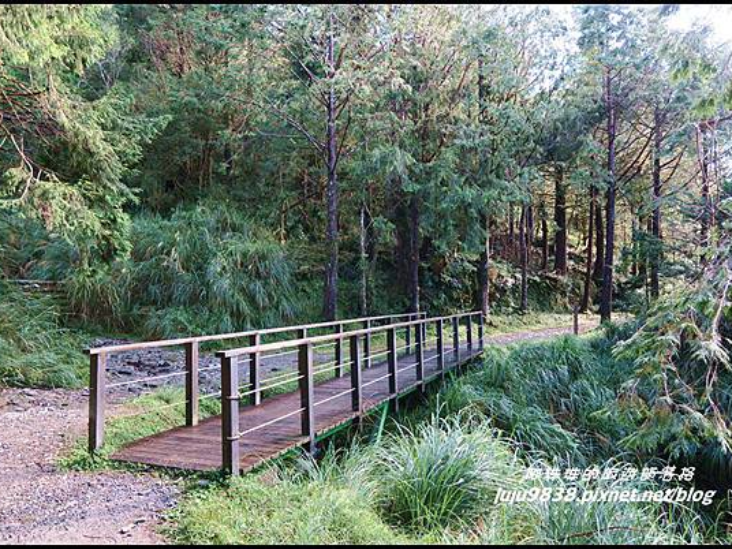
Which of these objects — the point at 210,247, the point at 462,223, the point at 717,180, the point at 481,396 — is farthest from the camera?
the point at 462,223

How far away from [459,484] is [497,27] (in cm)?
1119

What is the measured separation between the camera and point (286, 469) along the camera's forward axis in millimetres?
4171

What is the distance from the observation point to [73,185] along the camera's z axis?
6056 mm

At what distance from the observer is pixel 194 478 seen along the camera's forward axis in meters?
3.76

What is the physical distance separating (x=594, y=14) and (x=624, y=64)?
4.54 feet

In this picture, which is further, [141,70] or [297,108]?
[141,70]

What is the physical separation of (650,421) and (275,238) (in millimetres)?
10268

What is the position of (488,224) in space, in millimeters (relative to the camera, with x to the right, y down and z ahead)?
(3235, -1318, 14499)

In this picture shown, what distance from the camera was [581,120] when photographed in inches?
522

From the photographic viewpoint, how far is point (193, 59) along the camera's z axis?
14226 mm

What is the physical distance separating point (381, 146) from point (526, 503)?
862 cm

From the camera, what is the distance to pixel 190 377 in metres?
5.15

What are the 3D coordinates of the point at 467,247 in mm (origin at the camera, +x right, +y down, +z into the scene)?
(2445, -639, 13167)

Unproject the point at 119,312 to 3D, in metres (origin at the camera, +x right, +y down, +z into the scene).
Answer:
(-4.43, 0.68, 9.88)

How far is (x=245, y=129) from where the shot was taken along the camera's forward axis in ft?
40.6

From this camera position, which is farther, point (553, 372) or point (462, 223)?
point (462, 223)

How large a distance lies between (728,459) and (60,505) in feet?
23.4

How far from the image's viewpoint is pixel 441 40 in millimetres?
12734

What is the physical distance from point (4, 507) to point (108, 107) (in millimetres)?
4581

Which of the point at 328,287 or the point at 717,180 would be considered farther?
the point at 328,287

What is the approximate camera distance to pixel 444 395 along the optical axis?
7463mm

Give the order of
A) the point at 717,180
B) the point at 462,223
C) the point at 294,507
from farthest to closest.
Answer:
the point at 462,223 > the point at 717,180 > the point at 294,507
